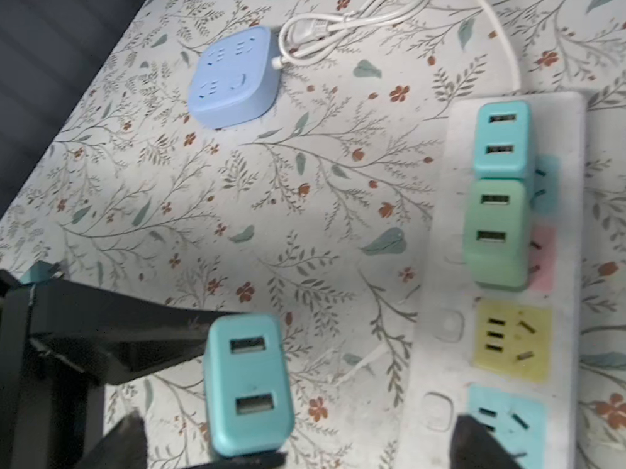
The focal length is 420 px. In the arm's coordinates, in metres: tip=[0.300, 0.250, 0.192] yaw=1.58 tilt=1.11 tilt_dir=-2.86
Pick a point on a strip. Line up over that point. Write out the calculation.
Strip: at (435, 350)
Where the gripper would land: (449, 464)
Error right in the image ≈ 0.007 m (as if seen from straight overhead; perspective puts the point's pixel left of the landing spot)
Error up in the image ≈ 0.049 m
Image right, in the arm's axes = (cos(yaw), sin(yaw)) = (cos(1.58), sin(1.58)) = (-0.009, 1.000)
Image up, in the arm's axes = (-sin(yaw), cos(yaw)) = (-1.000, -0.009)
Move = error right · image right + error up · image up = 0.007 · (-0.009, 1.000) + 0.049 · (-1.000, -0.009) = (-0.049, 0.007) m
Goal = tip + move = (0.300, 0.250) + (-0.049, 0.007) = (0.251, 0.257) m
Distance to move = √((-0.049)² + 0.007²) = 0.049 m
Already lined up (within 0.02 m)? 0.049 ≥ 0.02, so no
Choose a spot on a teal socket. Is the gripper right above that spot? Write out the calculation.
Teal socket: at (503, 415)
Where the gripper would land: (449, 464)
Error right in the image ≈ 0.034 m
Error up in the image ≈ 0.018 m
Image right, in the arm's axes = (cos(yaw), sin(yaw)) = (cos(1.58), sin(1.58)) = (-0.009, 1.000)
Image up, in the arm's axes = (-sin(yaw), cos(yaw)) = (-1.000, -0.009)
Move = error right · image right + error up · image up = 0.034 · (-0.009, 1.000) + 0.018 · (-1.000, -0.009) = (-0.018, 0.034) m
Goal = tip + move = (0.300, 0.250) + (-0.018, 0.034) = (0.282, 0.284) m
Distance to move = √((-0.018)² + 0.034²) = 0.038 m
Lined up (within 0.02 m)? 0.038 ≥ 0.02, so no
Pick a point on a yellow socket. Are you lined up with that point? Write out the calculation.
Yellow socket: at (511, 342)
Where the gripper would land: (449, 464)
Error right in the image ≈ 0.046 m
Error up in the image ≈ 0.048 m
Image right, in the arm's axes = (cos(yaw), sin(yaw)) = (cos(1.58), sin(1.58)) = (-0.009, 1.000)
Image up, in the arm's axes = (-sin(yaw), cos(yaw)) = (-1.000, -0.009)
Move = error right · image right + error up · image up = 0.046 · (-0.009, 1.000) + 0.048 · (-1.000, -0.009) = (-0.048, 0.046) m
Goal = tip + move = (0.300, 0.250) + (-0.048, 0.046) = (0.252, 0.296) m
Distance to move = √((-0.048)² + 0.046²) = 0.066 m
Lined up (within 0.02 m)? 0.066 ≥ 0.02, so no
